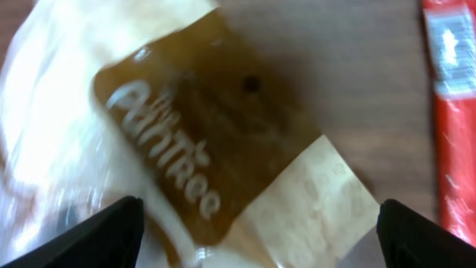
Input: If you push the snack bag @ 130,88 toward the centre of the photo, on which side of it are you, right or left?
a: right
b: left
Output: b
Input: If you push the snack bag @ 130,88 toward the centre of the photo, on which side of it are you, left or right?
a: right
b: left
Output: b
